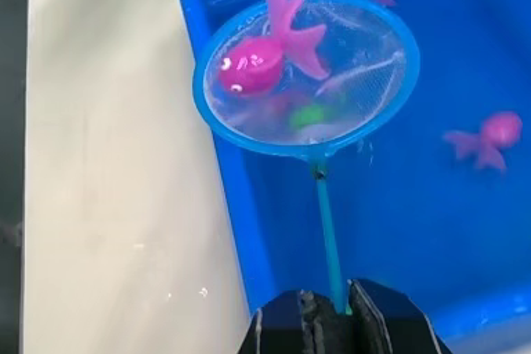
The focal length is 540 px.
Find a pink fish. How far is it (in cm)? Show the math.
Position in the image: (250, 67)
Endpoints: (255, 36), (325, 77)
Span in the image = sqrt((325 - 255)^2 + (77 - 36)^2) = 81 px
Physical span ≈ 2.9 cm
Distance from the camera = focal length * physical span / span in the image = 540 * 2.9 / 81 = 19.3 cm
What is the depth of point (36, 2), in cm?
43.2
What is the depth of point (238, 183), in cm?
20.7
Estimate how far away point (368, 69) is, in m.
0.182
